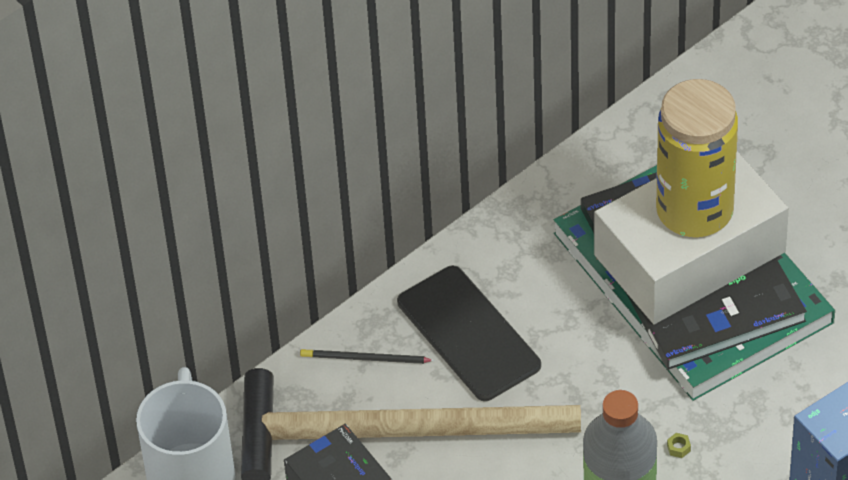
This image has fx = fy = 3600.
1. how far is it the nut located at 678,439 to the hammer located at 380,422
Use metres. Answer in a sentence.
It's about 0.27 m.
2. what is distance of the nut located at 678,439 to the camera
Use metres. Answer in a sentence.
It's 3.22 m away.
3. How far is it from the pen located at 364,356 over to the jar located at 696,158 (metres)? Tell me briefly.
0.37 m
4. Please compute the straight-line distance between the spot at 753,194 and the spot at 300,202. Use metres. Tell me briefly.
Close to 0.47 m.
5. Give me the range from the camera to the pen located at 364,356. Use metres. Tell me briefly.
Depth: 3.28 m.
6. Compute the norm of the vector from the spot at 466,353 to the spot at 1,75. Use metres. Tell me briefly.
Estimated: 0.53 m.
7. How far is the jar located at 696,158 from me, looking through this camera (metres)? Answer in a sentence.
The camera is 3.13 m from the jar located at 696,158.
8. Tell me the distance from the viewpoint to the hammer located at 380,422. Use metres. Answer in a sentence.
I'd estimate 3.22 m.
